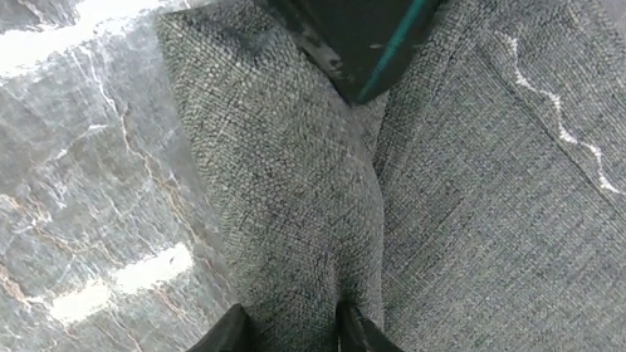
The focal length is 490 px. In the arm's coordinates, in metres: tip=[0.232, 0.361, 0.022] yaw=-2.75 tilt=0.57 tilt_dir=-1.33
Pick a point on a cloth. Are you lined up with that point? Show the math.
Cloth: at (507, 210)
Spot straight below the gripper: (295, 317)
Gap right in the image ≈ 0.069 m
Gap up in the image ≈ 0.029 m
Image right, in the arm's axes = (cos(yaw), sin(yaw)) = (cos(-2.75), sin(-2.75)) = (-0.924, -0.382)
Image up, in the arm's axes = (-sin(yaw), cos(yaw)) = (0.382, -0.924)
Move = gap right × image right + gap up × image up = 0.069 × (-0.924, -0.382) + 0.029 × (0.382, -0.924) = (-0.053, -0.053) m
New position = tip + move = (0.232, 0.361) + (-0.053, -0.053) = (0.179, 0.308) m
Length of the move = √((-0.053)² + (-0.053)²) = 0.075 m
Lined up (within 0.02 m)? 0.075 ≥ 0.02, so no
